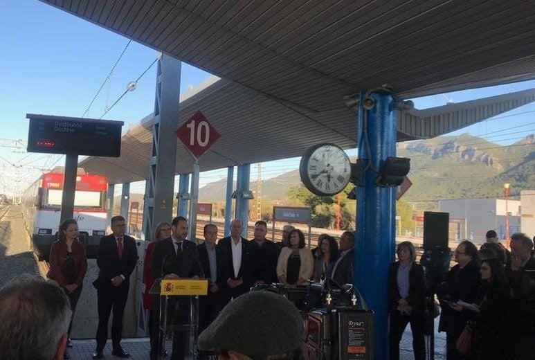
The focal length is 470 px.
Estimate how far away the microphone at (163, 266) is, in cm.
546.9
